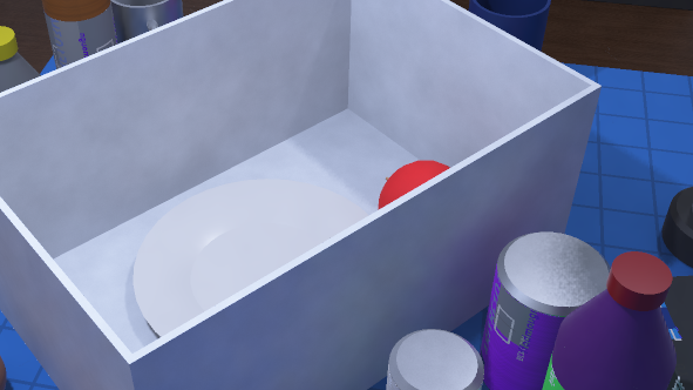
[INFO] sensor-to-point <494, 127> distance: 30.3 in.
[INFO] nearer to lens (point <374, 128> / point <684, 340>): Point <684, 340>.
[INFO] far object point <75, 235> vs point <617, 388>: Point <75, 235>.
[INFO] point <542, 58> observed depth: 27.4 in.
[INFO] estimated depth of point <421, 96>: 32.5 in.
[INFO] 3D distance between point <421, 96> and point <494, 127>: 3.2 in.
